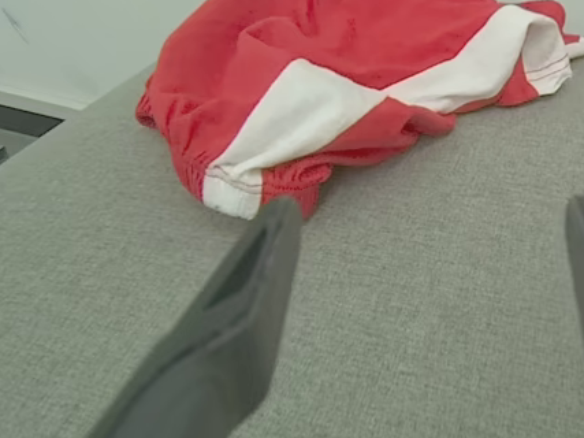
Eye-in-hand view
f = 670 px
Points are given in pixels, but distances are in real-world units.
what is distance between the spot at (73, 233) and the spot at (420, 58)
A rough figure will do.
19 cm
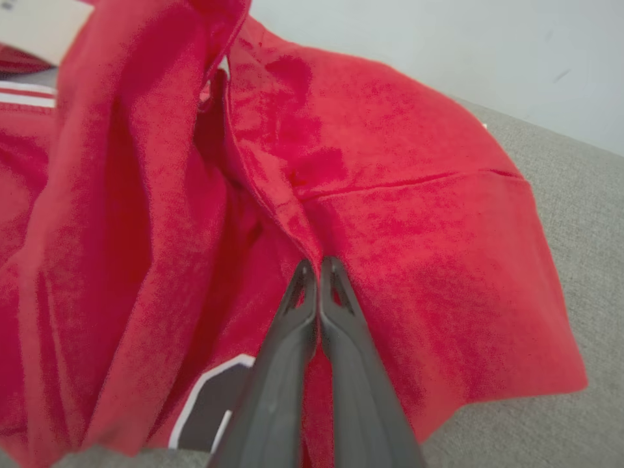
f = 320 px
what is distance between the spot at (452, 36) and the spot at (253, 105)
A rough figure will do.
40 cm
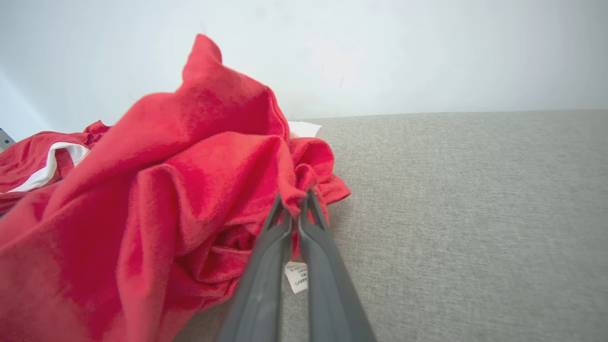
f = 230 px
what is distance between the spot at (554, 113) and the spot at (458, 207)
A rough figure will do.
21 cm
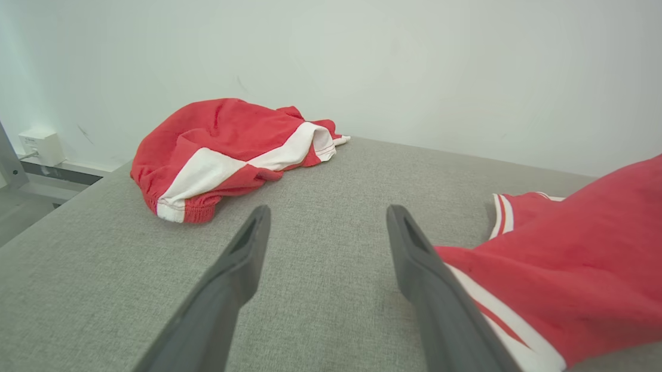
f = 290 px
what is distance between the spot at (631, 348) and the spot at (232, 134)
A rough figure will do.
41 cm
